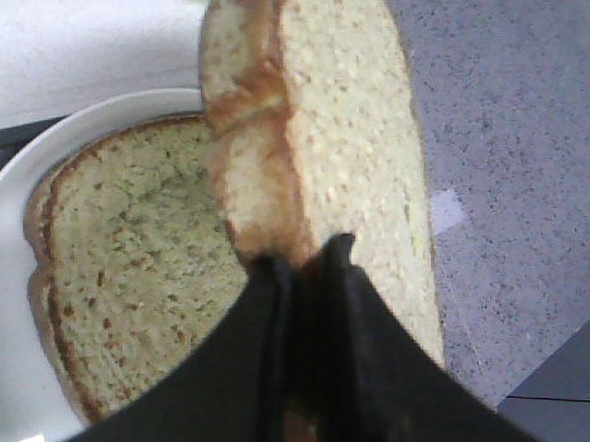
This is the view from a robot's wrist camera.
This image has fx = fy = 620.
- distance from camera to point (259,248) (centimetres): 12
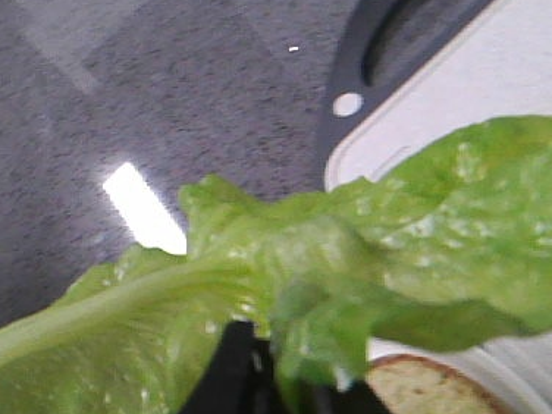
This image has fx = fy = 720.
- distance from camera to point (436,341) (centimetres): 12
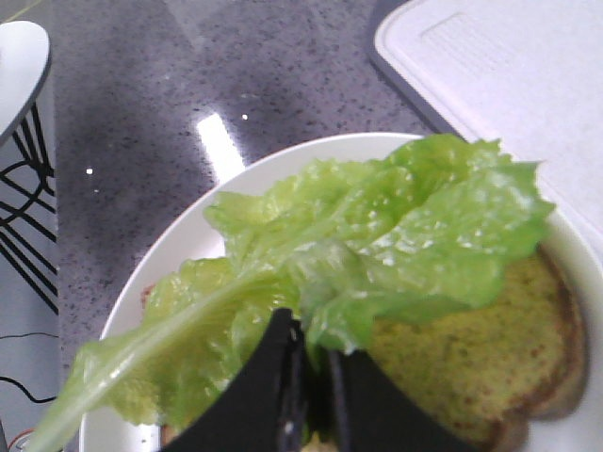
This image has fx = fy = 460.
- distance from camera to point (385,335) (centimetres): 13
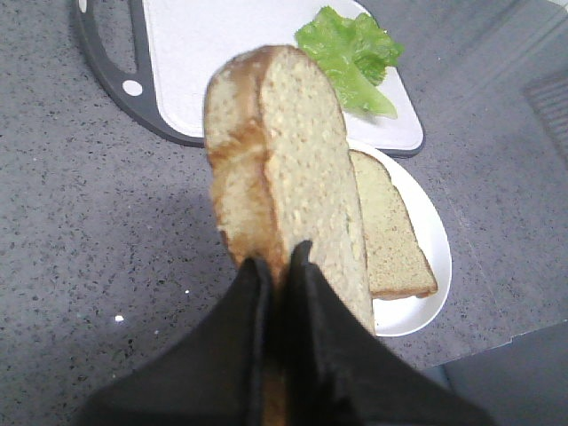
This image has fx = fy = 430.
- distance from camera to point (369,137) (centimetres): 45
